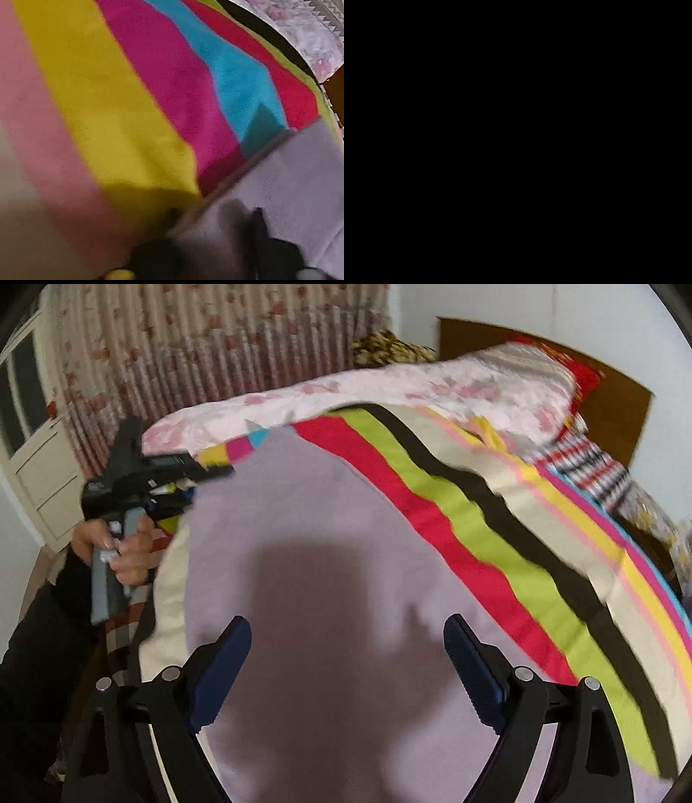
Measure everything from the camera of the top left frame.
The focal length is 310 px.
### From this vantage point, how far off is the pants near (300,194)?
About 14.1 cm

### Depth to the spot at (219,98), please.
About 15.2 cm

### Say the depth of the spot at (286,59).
About 26.7 cm

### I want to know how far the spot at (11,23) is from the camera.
About 10.1 cm

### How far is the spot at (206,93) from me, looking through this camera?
About 14.5 cm

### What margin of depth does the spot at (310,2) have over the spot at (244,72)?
About 88.3 cm

